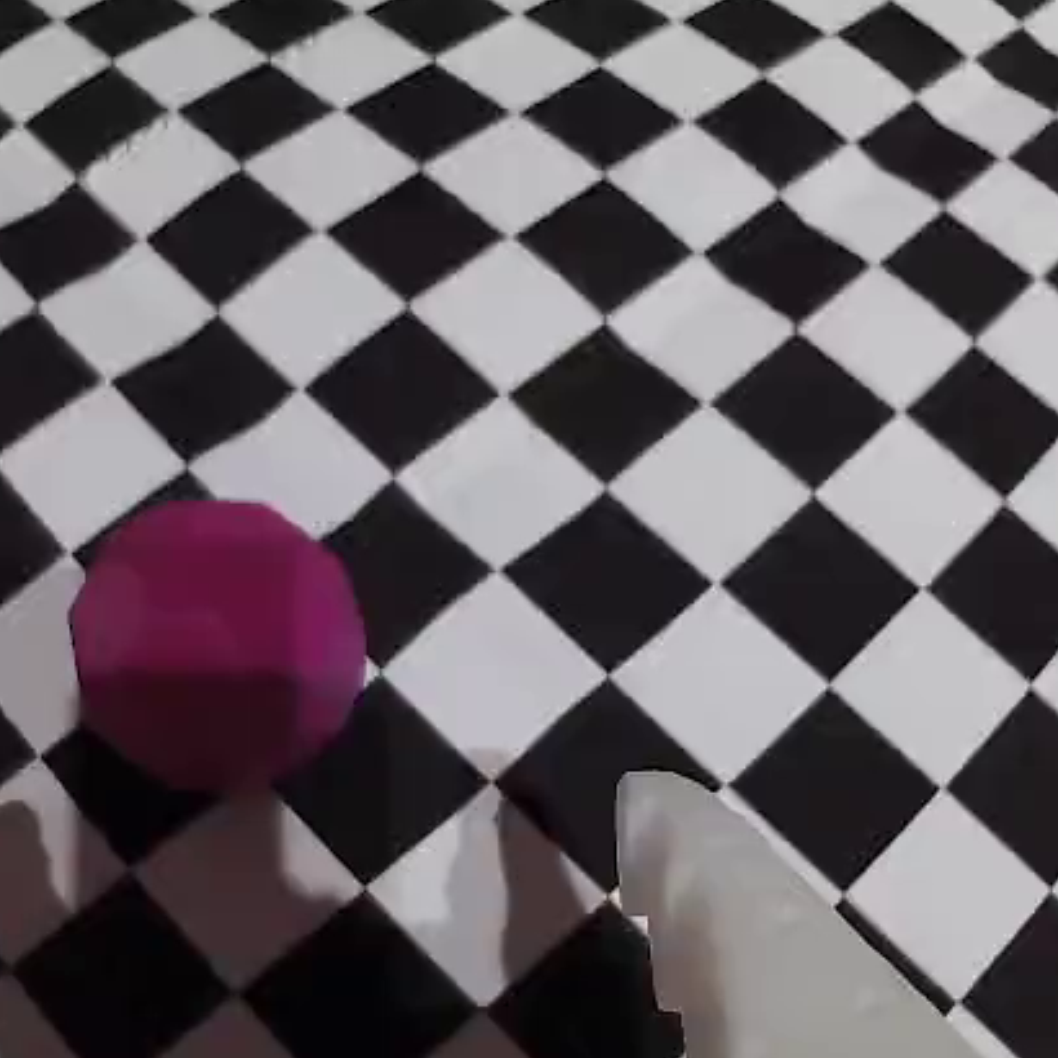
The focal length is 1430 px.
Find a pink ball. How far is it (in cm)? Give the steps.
Position in the image: (218, 641)
Endpoints: (76, 662), (363, 626)
Span in the image = sqrt((363 - 76)^2 + (662 - 626)^2) = 289 px
Real span ≈ 3.2 cm
Depth = focal length * real span / span in the image = 1430 * 3.2 / 289 = 15.8 cm
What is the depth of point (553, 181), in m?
0.215
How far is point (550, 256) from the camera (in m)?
0.208
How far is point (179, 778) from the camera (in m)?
0.152
